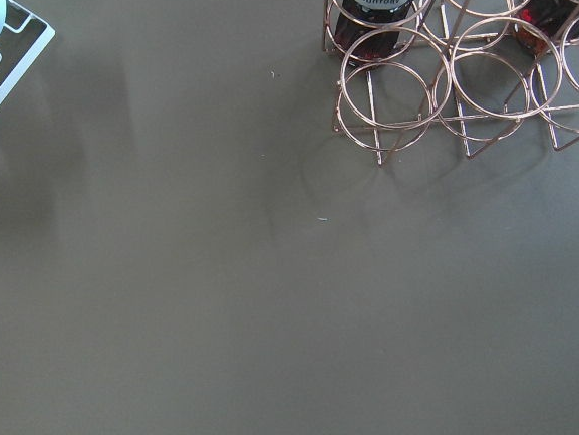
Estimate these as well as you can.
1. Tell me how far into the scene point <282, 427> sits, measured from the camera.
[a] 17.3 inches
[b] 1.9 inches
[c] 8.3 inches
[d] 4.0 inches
a
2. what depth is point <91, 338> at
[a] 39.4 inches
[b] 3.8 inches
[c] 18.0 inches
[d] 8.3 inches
c
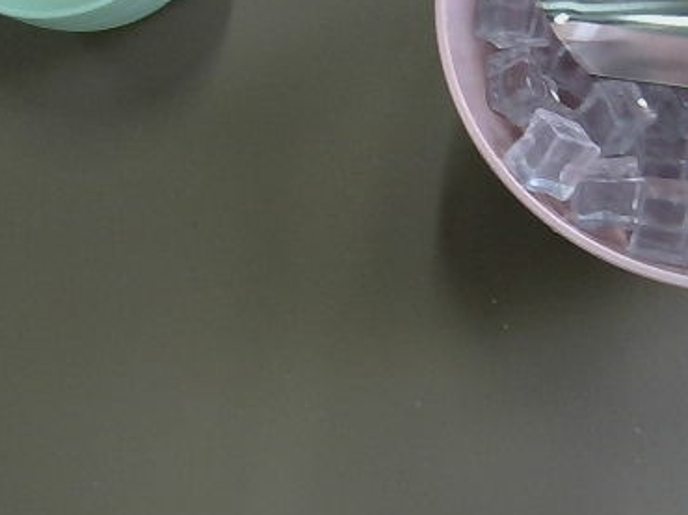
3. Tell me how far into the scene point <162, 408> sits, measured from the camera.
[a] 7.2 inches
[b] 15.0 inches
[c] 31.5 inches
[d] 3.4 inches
b
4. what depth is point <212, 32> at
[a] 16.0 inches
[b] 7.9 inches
a
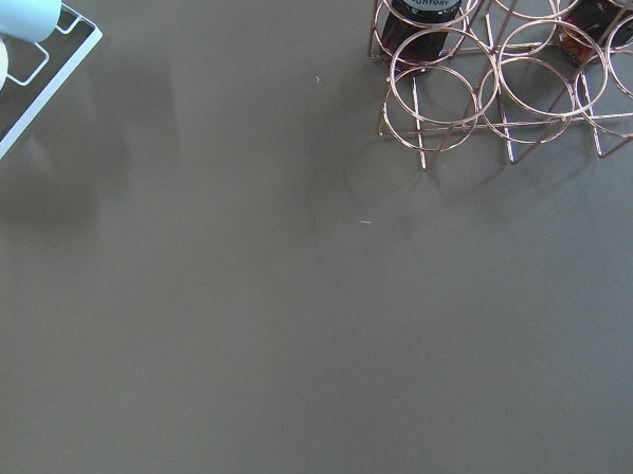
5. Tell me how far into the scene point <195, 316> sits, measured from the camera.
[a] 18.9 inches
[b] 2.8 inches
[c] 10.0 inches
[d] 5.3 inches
a
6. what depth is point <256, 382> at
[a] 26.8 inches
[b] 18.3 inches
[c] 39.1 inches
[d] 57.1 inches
b
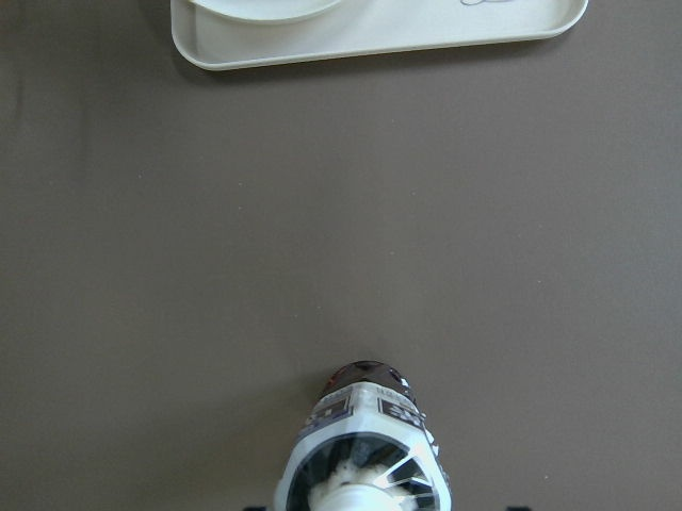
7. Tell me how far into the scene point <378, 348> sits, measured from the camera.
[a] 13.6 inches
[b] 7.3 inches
a
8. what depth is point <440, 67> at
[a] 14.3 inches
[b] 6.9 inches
a
